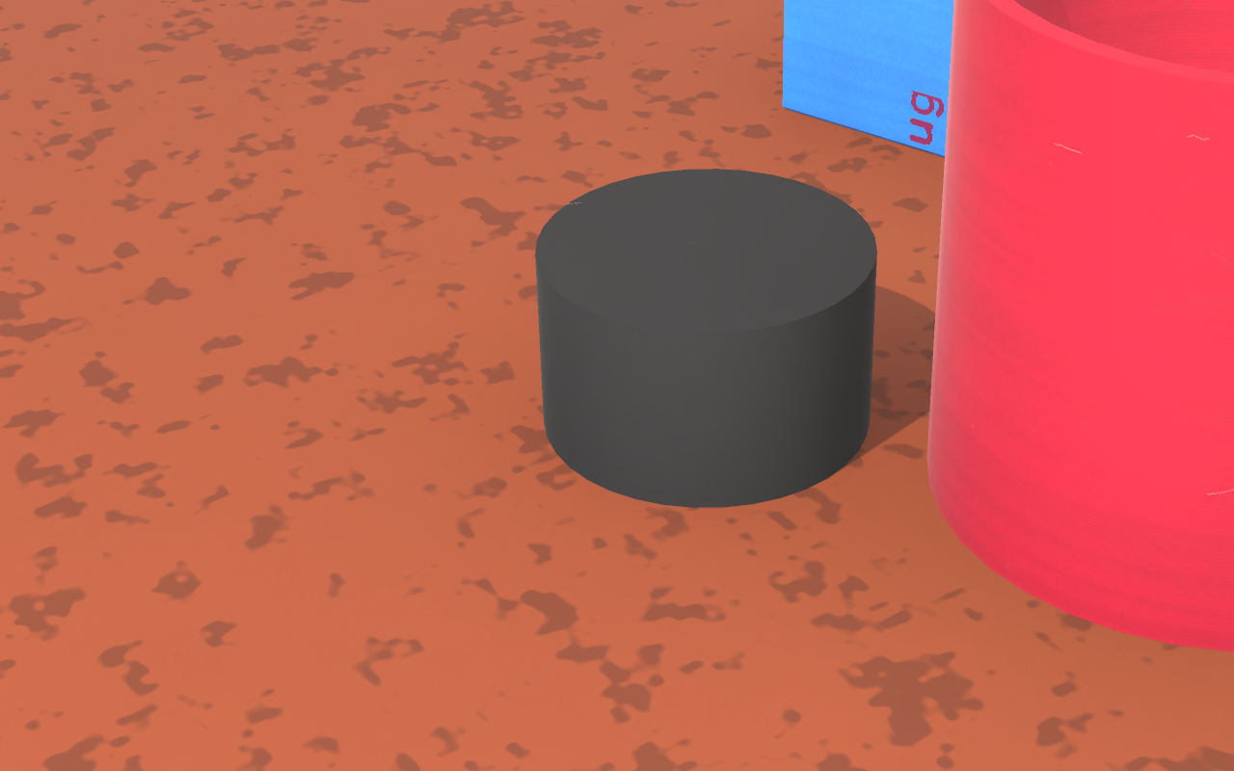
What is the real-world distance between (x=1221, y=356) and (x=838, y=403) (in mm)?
68

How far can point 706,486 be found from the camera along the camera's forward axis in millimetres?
320

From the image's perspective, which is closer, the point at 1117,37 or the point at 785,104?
the point at 1117,37

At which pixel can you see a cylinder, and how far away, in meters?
(706, 335), 0.306 meters

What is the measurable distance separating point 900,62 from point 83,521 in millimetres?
177

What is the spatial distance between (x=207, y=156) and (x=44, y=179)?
1.20 inches

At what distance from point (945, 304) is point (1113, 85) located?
0.05 m

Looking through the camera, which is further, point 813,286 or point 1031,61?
point 813,286

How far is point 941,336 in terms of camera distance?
1.017 feet

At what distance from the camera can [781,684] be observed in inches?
11.34

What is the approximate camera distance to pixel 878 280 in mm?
377

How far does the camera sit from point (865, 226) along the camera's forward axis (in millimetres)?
331

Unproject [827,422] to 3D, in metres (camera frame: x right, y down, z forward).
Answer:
(0.031, 0.005, 0.322)

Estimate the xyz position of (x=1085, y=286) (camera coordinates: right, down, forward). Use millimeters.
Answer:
(58, -12, 274)

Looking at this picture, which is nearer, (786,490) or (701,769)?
(701,769)

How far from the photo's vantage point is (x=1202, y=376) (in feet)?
0.89

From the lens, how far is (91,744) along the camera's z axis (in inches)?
11.09

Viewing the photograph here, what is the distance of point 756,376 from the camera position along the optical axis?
0.31 metres
